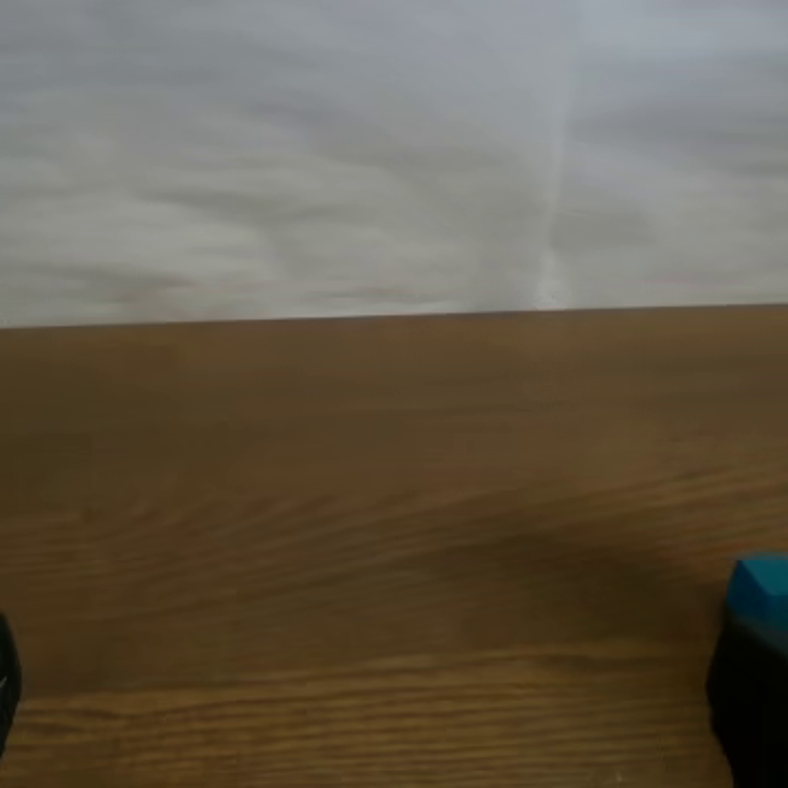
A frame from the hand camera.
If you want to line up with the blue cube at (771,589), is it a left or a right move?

right

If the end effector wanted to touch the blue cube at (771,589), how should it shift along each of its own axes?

right 0.174 m, then down 0.148 m, then forward 0.188 m

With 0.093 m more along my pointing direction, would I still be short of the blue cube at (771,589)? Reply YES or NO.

YES

